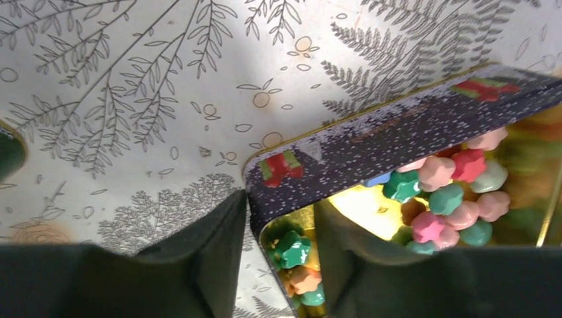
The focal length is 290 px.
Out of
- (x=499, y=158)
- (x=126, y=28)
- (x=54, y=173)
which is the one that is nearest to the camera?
(x=126, y=28)

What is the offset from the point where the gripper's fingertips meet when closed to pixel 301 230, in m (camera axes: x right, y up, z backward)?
(0.014, -0.023, -0.026)

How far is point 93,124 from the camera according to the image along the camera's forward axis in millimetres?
134

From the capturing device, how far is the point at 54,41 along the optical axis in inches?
4.53

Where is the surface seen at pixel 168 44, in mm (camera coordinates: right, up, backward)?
(-50, 52, -125)

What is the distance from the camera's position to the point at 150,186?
0.156 m

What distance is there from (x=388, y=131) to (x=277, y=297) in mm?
162

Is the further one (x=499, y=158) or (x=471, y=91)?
(x=499, y=158)

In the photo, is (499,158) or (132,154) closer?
(132,154)

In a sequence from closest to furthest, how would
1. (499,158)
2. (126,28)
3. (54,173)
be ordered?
1. (126,28)
2. (54,173)
3. (499,158)

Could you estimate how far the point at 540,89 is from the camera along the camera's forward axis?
0.128 meters

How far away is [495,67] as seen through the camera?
157 mm

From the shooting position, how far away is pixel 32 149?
0.437 ft

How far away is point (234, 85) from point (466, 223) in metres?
0.180

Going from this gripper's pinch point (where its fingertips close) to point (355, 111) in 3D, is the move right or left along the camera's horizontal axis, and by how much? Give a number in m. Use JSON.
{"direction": "right", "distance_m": 0.044}

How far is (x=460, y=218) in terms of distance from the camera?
194 mm

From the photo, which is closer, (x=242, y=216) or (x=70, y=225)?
(x=242, y=216)

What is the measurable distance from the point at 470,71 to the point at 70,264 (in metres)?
0.200

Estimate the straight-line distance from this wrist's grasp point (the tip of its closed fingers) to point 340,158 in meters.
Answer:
0.039

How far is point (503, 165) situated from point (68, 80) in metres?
0.259

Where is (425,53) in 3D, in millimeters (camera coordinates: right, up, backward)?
(78, 59, -154)

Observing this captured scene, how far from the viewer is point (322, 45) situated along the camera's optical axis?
5.51 inches

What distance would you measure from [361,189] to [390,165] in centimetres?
6.3

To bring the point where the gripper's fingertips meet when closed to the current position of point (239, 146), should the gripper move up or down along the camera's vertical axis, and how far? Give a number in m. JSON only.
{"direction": "up", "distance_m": 0.027}

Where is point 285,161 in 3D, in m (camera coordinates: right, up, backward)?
(0.002, 0.000, -0.143)

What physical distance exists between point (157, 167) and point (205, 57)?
0.063 m

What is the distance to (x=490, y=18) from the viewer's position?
0.152m
